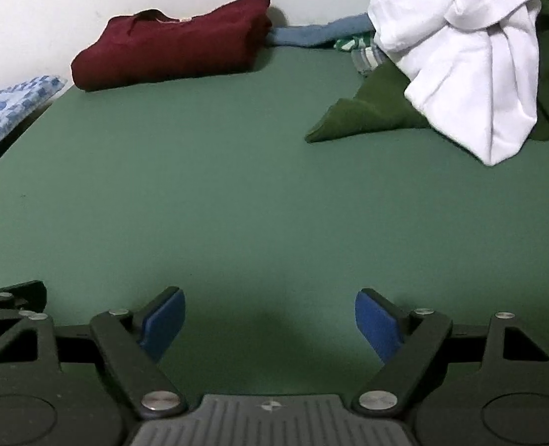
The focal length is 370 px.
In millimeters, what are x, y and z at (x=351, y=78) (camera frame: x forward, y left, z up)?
(429, -96, 179)

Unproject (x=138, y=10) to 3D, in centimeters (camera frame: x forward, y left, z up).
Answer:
(60.5, 26.8, 41.2)

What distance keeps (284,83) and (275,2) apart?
0.817 feet

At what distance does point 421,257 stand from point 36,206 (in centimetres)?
36.7

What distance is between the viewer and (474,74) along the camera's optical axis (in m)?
0.297

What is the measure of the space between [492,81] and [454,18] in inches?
2.89

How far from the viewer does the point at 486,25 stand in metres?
0.284

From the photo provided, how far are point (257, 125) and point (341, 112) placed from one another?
0.091m

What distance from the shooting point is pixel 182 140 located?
0.377 meters

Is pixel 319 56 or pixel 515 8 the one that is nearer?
pixel 515 8

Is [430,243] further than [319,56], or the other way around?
[319,56]

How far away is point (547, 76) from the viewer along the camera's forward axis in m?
0.288

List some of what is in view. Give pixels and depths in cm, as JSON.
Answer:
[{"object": "green table", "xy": [250, 188], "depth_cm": 31.2}, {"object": "dark green garment", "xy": [367, 109], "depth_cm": 33.9}, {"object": "folded dark red sweater", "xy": [171, 45], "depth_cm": 44.8}, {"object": "white shirt", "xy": [473, 48], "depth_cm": 29.7}]

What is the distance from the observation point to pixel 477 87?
29.6cm

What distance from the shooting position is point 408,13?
1.137 ft

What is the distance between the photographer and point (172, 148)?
37.0 centimetres

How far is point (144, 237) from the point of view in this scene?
288mm

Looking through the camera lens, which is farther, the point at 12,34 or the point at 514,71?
the point at 12,34
